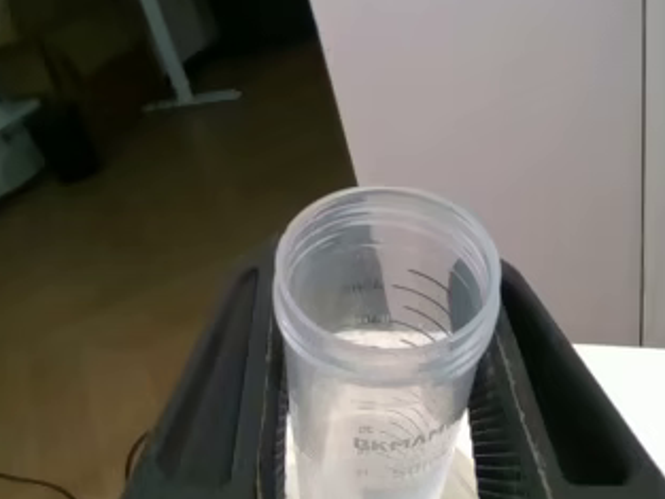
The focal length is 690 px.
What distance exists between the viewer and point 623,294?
1.103 m

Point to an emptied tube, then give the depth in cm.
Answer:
[379, 393], 9.6 cm

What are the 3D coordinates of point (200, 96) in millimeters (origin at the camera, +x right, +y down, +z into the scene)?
(-593, -680, 3100)

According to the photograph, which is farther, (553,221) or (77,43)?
(77,43)

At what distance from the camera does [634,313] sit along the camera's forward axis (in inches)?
44.24

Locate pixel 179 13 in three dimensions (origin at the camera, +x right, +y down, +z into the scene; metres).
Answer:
(-0.699, -1.068, 3.164)

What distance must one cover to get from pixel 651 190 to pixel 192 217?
1502 millimetres

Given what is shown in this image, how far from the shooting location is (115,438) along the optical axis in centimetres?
146.5

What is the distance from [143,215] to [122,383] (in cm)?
82.6

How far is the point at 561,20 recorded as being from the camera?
892 mm

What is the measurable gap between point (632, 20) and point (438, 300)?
2.931ft

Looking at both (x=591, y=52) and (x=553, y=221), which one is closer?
(x=591, y=52)

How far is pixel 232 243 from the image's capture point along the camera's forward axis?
2.013 m

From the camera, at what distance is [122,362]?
169.1cm

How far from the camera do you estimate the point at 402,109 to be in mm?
963

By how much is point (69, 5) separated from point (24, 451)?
6.404ft

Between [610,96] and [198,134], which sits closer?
[610,96]

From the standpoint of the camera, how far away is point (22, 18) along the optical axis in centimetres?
259.0
